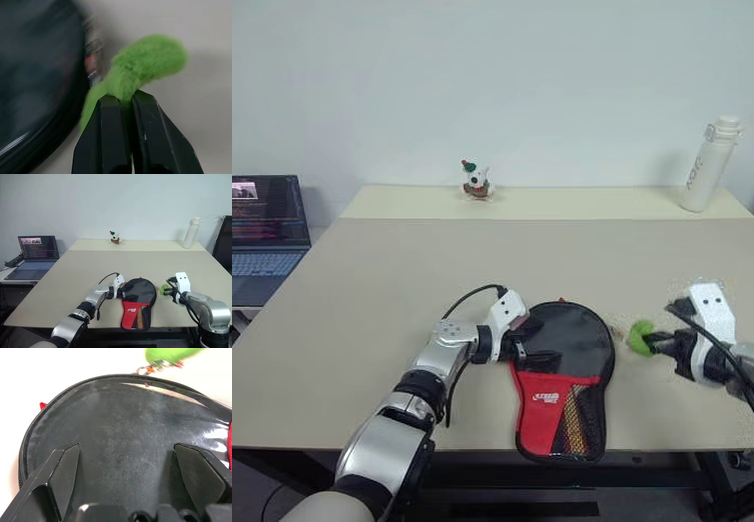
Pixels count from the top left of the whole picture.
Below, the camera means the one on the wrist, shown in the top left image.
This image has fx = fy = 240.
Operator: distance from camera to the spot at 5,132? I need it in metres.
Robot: Roughly 0.15 metres.
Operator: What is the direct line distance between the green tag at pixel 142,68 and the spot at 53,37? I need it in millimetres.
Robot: 93 millimetres or so.
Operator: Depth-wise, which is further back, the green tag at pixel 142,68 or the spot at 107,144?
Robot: The green tag at pixel 142,68 is more distant.
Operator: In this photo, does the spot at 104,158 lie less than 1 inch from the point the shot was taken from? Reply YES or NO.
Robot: NO
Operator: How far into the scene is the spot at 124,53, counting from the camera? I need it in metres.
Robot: Roughly 0.10 metres.
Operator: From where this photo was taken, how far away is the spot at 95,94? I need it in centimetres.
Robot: About 10 centimetres from the camera.
